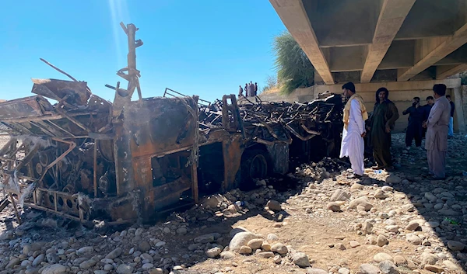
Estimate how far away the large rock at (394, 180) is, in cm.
583.6
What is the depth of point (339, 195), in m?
5.176
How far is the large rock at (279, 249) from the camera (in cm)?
332.2
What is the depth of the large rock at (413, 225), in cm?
369.7
